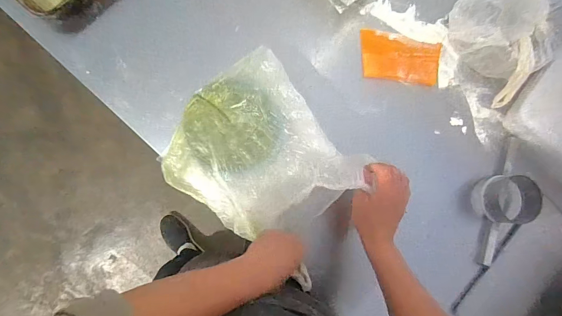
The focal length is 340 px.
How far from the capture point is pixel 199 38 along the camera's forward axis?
739 millimetres

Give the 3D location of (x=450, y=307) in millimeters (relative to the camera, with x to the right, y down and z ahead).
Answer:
(361, 318, 687)

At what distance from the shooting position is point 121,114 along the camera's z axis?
2.290 feet

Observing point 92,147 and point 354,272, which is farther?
point 92,147

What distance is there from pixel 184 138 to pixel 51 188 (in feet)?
3.841

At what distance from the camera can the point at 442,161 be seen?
2.436ft

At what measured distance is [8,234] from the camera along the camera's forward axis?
1.452m

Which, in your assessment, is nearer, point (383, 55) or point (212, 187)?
point (212, 187)

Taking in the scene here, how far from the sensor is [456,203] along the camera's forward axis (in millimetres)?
731

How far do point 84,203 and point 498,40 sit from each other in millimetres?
1594

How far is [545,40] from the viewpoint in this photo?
0.645m

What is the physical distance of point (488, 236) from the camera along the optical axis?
70.8 cm

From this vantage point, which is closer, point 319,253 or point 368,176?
point 368,176

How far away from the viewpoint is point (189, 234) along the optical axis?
1405mm

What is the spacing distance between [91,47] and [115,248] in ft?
3.326

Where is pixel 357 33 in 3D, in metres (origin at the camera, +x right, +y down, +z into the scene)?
(0.175, -0.282, 0.762)

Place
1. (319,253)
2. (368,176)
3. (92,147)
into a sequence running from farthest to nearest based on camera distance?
(92,147), (319,253), (368,176)

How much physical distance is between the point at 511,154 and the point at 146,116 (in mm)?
799

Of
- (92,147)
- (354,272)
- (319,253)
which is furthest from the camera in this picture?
(92,147)

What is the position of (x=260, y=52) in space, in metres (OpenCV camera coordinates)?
(-0.040, -0.210, 0.682)

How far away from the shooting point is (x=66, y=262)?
57.06 inches

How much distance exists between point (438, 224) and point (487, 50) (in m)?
0.390

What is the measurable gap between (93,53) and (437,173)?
0.772 meters
